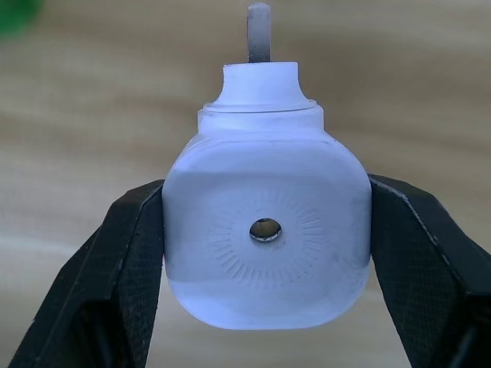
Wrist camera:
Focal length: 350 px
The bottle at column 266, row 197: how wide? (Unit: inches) about 2.1 in
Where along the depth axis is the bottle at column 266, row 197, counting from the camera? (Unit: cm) about 8.8 cm
